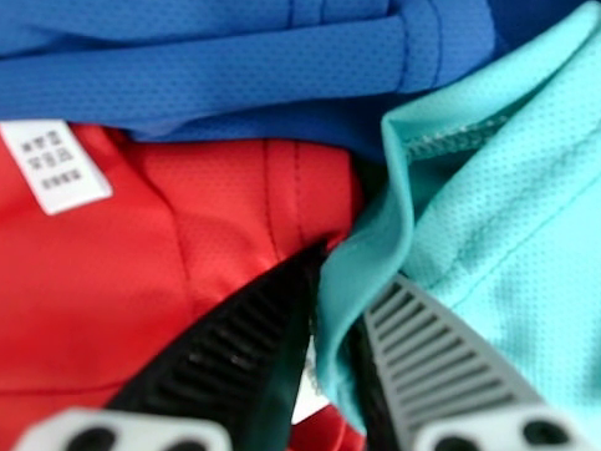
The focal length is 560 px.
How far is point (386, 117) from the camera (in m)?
0.104
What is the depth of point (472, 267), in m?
0.109
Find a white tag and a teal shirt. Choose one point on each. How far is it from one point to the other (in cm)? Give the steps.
White tag: pixel (65, 181), depth ≈ 9.8 cm
Teal shirt: pixel (569, 199), depth ≈ 10.5 cm
Gap in the image plane ≈ 9.0 cm
Depth gap = 10.5 − 9.8 = 0.7 cm
Distance = √(gap in the image plane² + depth gap²) = √(9.0² + 0.7²) = 9.0 cm
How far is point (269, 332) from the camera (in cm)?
10.0
